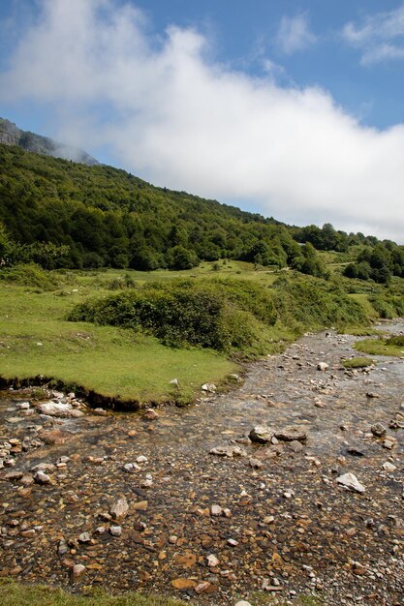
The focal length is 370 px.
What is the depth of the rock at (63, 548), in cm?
703.3
